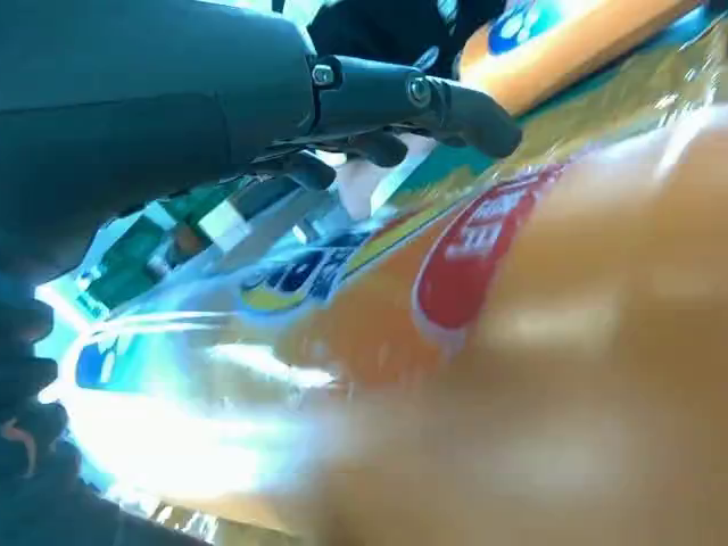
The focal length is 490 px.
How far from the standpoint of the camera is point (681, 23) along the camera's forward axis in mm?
304

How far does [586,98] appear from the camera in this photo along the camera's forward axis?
33.3 centimetres

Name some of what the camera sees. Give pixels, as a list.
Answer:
- bottle (592, 331)

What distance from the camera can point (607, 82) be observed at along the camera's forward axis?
1.070 ft

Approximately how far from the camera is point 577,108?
13.13 inches

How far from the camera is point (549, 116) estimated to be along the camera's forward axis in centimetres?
35.4
